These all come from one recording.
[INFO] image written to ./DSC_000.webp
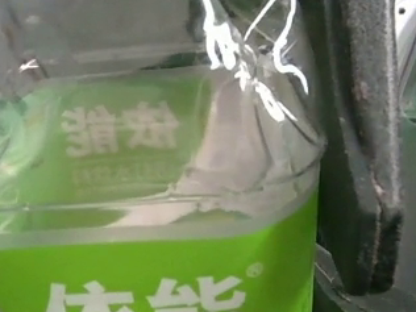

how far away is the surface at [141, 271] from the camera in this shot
6.2 cm
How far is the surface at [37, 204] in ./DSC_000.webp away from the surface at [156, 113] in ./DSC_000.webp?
1.7 cm
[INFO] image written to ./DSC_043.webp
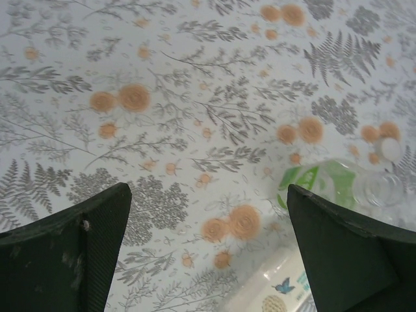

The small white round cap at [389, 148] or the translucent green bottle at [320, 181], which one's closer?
the translucent green bottle
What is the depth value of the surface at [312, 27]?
41.9 cm
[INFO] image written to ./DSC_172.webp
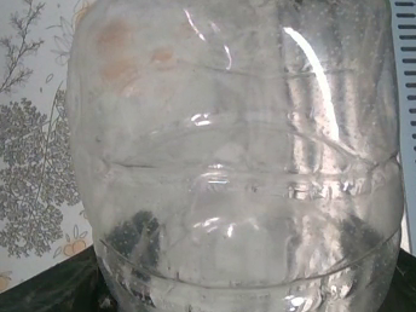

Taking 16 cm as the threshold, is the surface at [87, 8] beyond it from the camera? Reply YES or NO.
YES
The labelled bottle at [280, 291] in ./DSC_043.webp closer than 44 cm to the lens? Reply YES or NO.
YES
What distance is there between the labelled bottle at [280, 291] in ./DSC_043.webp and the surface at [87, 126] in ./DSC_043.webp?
29.8 cm
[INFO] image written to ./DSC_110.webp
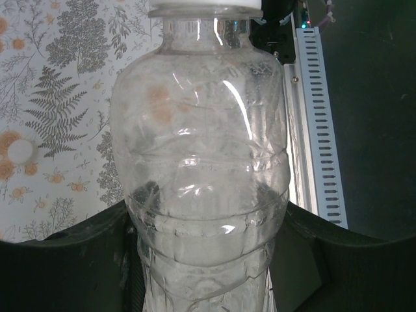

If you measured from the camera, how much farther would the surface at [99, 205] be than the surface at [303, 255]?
29.0 cm
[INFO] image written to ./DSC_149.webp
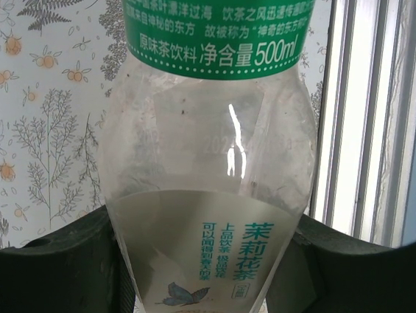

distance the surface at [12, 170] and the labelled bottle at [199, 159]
33.4 cm
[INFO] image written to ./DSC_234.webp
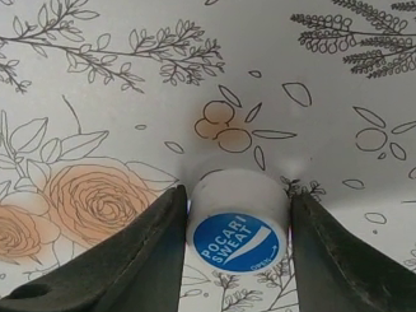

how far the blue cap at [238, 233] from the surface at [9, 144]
7.3 cm
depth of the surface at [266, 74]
12.4 cm
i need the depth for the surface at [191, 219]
14.1 cm
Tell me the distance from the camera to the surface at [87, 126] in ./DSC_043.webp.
32.0 cm
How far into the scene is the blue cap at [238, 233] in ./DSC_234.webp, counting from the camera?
13.9 cm
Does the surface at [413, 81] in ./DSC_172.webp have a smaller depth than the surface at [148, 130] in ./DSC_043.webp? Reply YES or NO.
NO
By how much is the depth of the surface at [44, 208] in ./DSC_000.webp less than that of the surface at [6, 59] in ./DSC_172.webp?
32.8 cm
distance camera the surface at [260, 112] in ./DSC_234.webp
13.2 cm
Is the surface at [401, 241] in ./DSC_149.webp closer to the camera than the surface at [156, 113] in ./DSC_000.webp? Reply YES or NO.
NO
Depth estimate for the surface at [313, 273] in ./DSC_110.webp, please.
6.8 cm
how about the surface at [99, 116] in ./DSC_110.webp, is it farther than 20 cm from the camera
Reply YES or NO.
YES
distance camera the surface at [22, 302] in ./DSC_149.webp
5.2 cm
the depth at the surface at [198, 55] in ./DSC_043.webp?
36.8 cm
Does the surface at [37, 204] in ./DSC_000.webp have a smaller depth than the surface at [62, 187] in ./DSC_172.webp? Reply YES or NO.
YES
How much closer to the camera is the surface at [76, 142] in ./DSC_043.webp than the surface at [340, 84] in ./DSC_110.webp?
10.2 cm
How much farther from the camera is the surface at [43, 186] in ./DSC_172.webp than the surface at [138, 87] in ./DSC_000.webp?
30.4 cm
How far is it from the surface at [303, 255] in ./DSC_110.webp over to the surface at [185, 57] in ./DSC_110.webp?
7.5 cm
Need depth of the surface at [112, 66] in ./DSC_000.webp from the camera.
6.1 cm
